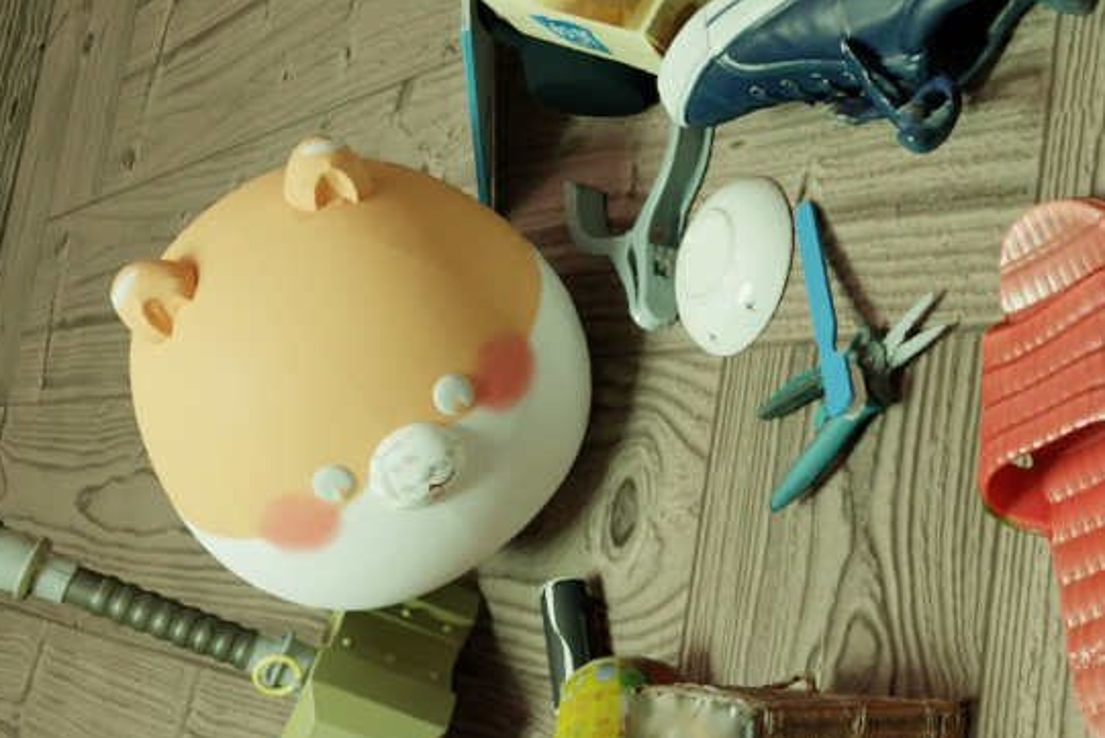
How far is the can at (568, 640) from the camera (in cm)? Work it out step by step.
Edge pixels: (545, 583), (559, 698)
True size ≈ 6.8 cm
Size in the image = √((559 - 545)² + (698 - 583)²) = 116 px
Focal length ≈ 1870 px
Depth = focal length × true size / size in the image = 1870 × 6.8 / 116 = 109.6 cm
